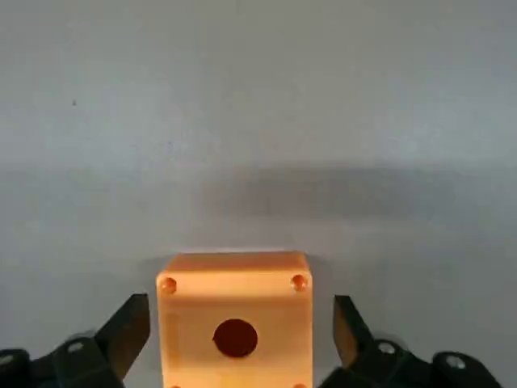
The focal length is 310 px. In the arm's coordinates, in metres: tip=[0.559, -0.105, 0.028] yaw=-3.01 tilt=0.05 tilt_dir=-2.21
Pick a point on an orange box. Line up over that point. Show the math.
Orange box: at (234, 319)
Going straight down, the gripper lands at: (243, 300)
Error right in the image ≈ -0.004 m
Error up in the image ≈ -0.010 m
Image right, in the arm's axes = (cos(yaw), sin(yaw)) = (cos(-3.01), sin(-3.01)) = (-0.991, -0.131)
Image up, in the arm's axes = (-sin(yaw), cos(yaw)) = (0.131, -0.991)
Move = error right × image right + error up × image up = -0.004 × (-0.991, -0.131) + (-0.010) × (0.131, -0.991) = (0.003, 0.010) m
Target = tip + move = (0.559, -0.105) + (0.003, 0.010) = (0.562, -0.095) m
Distance to move = √(0.003² + 0.010²) = 0.010 m
Already lined up (within 0.02 m)? 0.010 < 0.02, so yes
